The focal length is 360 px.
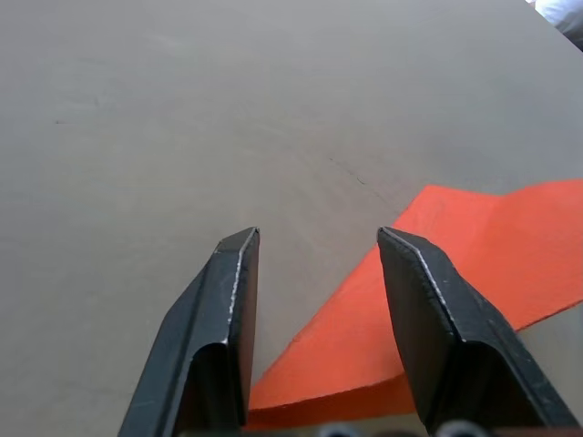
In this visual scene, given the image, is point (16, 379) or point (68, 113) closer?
point (16, 379)

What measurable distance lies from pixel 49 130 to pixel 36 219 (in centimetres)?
3.5

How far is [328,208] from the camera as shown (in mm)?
152

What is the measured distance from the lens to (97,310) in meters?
0.097

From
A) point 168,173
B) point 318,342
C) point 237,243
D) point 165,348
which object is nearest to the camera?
point 165,348

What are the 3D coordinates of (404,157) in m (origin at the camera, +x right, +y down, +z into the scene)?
(0.061, -0.031, 0.193)

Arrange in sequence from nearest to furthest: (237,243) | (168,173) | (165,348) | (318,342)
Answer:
(165,348), (237,243), (318,342), (168,173)

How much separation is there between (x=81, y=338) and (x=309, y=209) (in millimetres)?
89

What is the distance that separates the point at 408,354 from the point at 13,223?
0.109 m

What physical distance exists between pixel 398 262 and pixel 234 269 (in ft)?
0.120

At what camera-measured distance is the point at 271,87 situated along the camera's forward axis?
0.180m

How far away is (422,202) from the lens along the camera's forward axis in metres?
0.172

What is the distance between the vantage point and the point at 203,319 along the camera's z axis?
63 mm

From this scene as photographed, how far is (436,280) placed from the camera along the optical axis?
6.8 cm

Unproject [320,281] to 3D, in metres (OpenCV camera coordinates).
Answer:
(0.010, 0.023, 0.129)

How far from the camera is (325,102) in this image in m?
0.192

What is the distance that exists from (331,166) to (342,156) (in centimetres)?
1.1

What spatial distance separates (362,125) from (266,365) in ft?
0.455

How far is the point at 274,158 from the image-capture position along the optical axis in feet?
0.512

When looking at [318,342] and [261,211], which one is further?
[261,211]

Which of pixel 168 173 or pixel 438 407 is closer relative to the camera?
pixel 438 407

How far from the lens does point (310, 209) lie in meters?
0.147

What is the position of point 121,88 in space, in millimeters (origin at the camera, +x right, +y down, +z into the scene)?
(-67, -50, 141)
